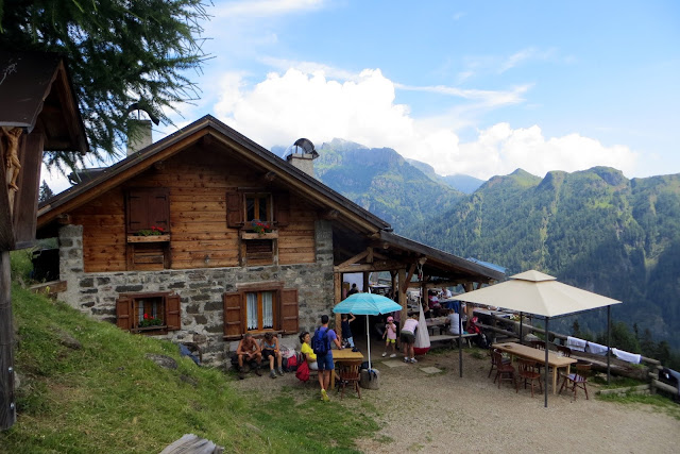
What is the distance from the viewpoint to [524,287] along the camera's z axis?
1006 cm

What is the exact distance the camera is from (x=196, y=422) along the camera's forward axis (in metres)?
5.00

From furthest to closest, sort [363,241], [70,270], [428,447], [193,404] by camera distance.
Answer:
[363,241] → [70,270] → [428,447] → [193,404]

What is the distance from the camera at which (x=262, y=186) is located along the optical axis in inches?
476

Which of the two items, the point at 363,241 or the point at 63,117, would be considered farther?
the point at 363,241

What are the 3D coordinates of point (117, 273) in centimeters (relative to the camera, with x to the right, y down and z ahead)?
(-547, 115, 1087)

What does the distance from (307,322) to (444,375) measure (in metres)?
3.95

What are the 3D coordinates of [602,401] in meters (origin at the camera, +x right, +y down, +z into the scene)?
(5.80, 3.84, 9.74)

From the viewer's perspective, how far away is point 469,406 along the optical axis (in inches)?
363

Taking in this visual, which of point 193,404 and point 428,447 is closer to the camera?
point 193,404

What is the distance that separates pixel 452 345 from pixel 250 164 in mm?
8467

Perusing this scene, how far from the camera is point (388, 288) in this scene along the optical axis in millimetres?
20797

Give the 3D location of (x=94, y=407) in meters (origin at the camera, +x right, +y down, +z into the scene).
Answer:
(-2.43, 1.78, 4.36)

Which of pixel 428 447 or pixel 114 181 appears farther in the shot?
pixel 114 181

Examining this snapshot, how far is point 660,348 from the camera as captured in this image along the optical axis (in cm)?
3512

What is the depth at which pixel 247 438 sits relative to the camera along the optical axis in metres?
5.55

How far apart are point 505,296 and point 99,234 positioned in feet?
32.0

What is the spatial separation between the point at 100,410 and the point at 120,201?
7.66 metres

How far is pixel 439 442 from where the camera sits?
7477mm

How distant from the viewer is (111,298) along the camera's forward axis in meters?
10.8

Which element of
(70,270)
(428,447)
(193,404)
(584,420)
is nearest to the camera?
(193,404)

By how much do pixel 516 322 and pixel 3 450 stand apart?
50.5 feet

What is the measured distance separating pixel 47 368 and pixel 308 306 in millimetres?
8127
